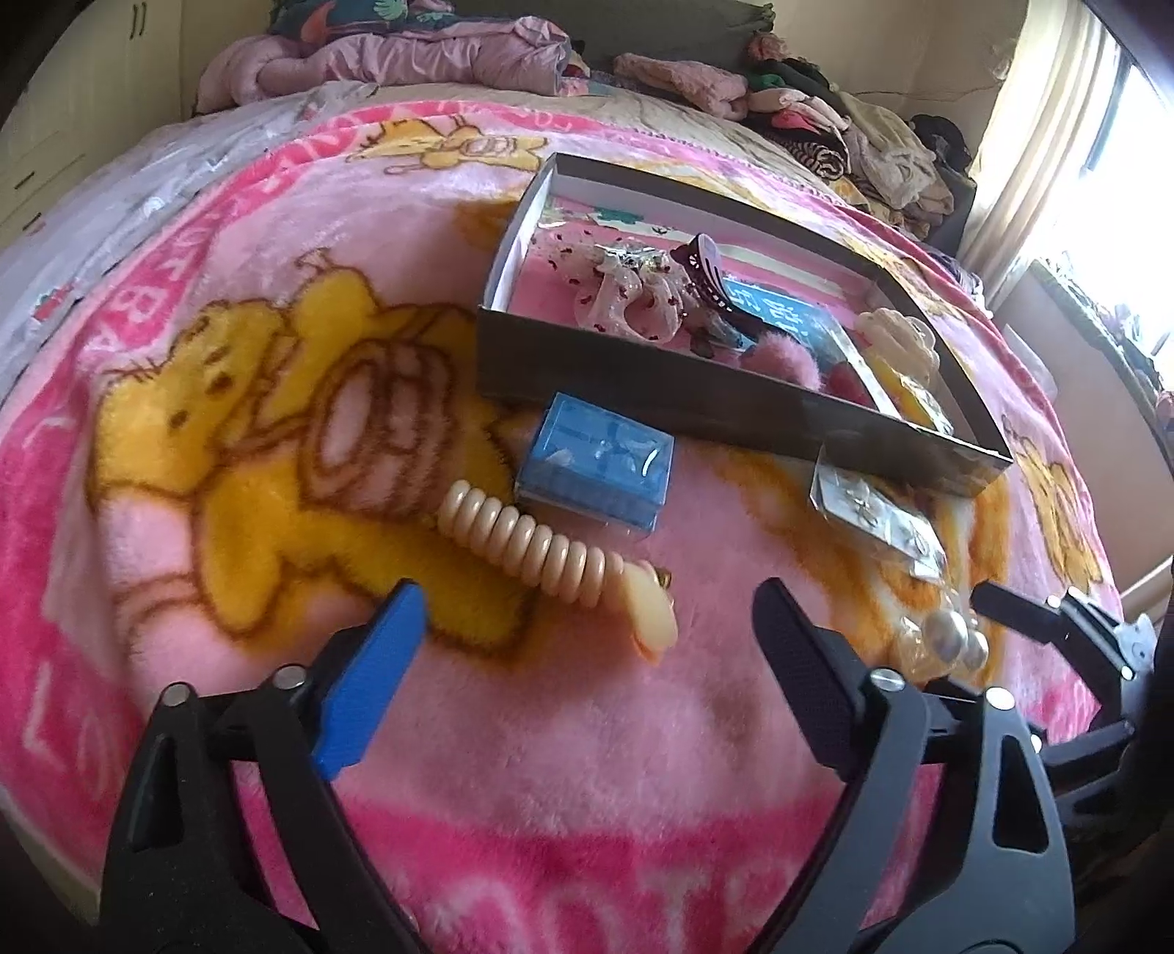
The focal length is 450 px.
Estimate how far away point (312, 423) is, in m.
0.140
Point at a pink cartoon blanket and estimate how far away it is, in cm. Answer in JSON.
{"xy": [234, 445], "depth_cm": 12.3}
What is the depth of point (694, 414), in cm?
16.7
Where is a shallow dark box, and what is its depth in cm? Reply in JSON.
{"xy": [527, 359], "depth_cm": 15.1}
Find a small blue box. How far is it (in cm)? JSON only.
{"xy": [593, 461], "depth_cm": 13.0}
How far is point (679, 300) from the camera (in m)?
0.196
